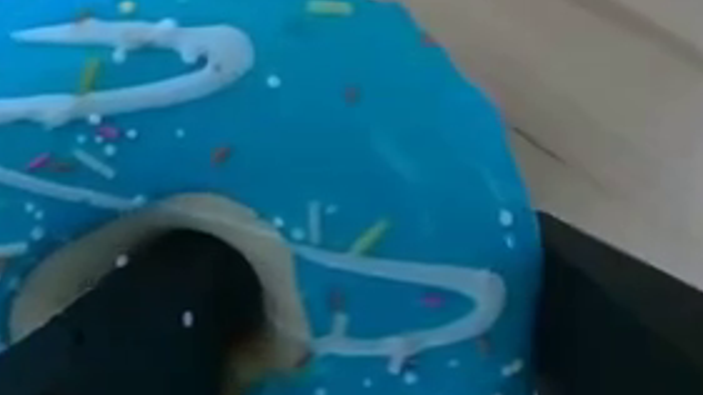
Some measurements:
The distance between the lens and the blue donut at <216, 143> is 8.0 centimetres.
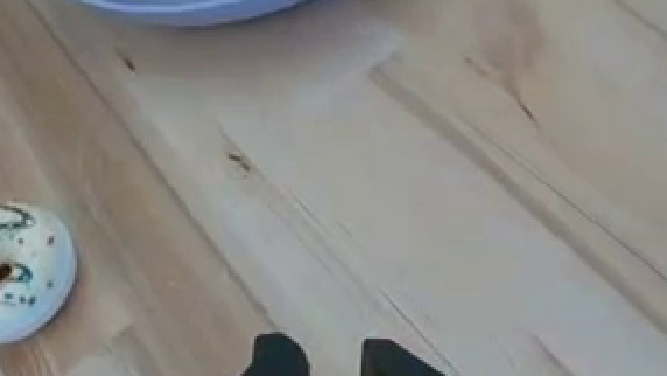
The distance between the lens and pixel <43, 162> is 27.4 centimetres.
